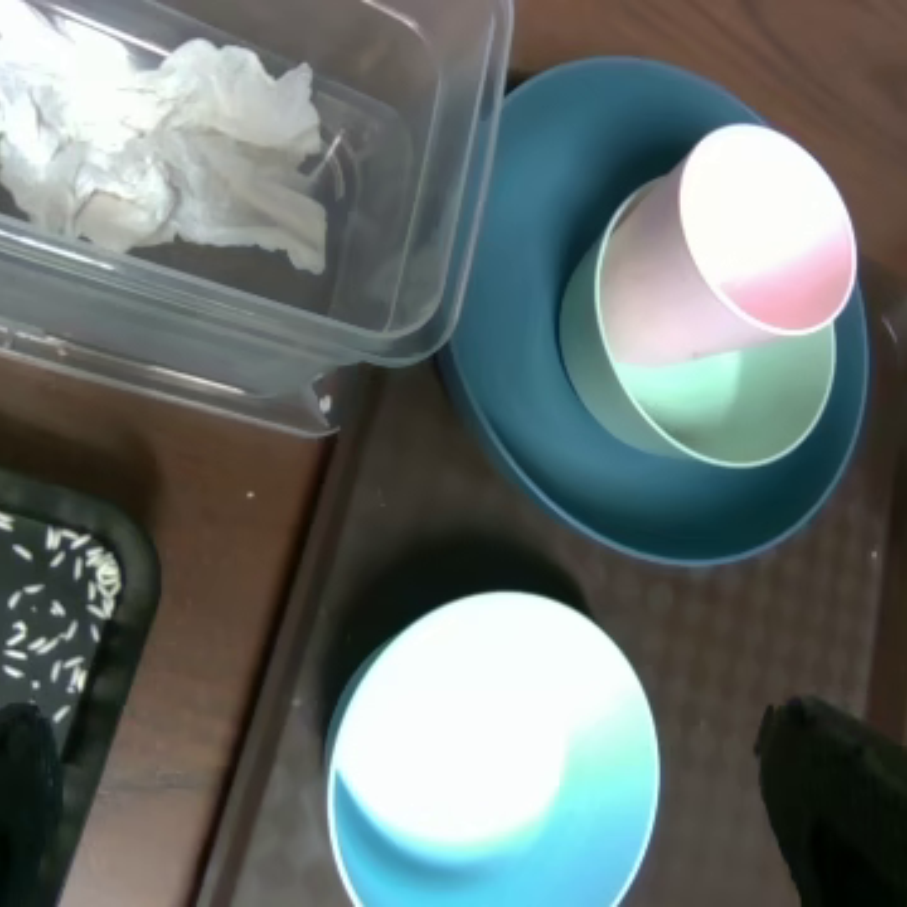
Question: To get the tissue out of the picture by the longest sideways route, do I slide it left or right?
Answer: right

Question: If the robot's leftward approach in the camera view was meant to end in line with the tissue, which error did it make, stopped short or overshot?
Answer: stopped short

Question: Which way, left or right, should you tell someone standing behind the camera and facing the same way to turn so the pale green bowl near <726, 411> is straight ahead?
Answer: right

